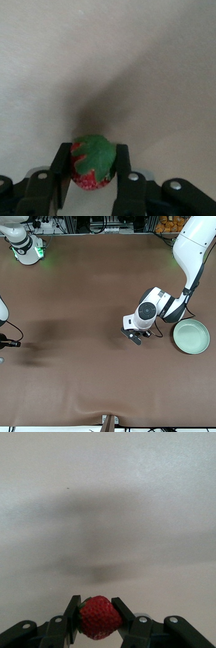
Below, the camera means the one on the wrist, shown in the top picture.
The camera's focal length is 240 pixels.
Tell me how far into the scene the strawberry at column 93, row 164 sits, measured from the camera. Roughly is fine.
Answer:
Maybe 13 centimetres.
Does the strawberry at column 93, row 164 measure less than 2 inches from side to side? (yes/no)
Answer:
Yes.
